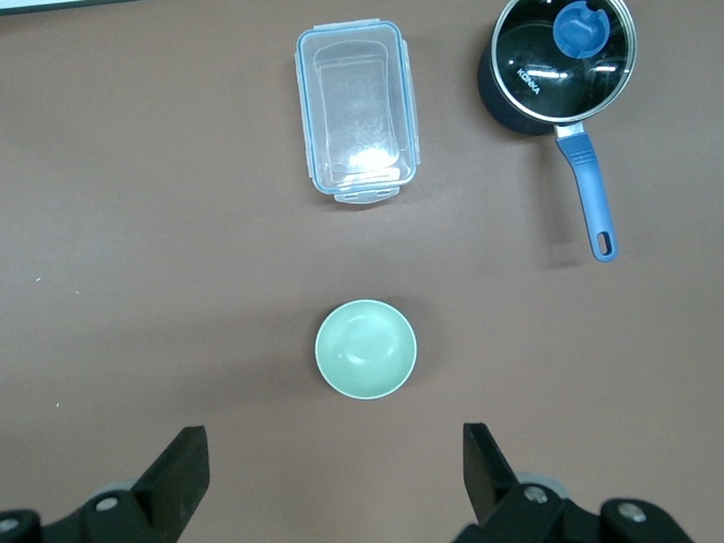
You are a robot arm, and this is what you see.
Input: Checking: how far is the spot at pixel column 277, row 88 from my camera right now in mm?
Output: 608 millimetres
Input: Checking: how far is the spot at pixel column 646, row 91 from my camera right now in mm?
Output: 609 millimetres
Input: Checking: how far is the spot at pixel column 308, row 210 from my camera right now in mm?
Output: 620 millimetres
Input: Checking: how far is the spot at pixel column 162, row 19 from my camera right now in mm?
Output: 603 millimetres
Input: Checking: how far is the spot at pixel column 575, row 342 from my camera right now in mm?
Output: 630 millimetres
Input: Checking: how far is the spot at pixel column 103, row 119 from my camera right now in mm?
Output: 613 millimetres
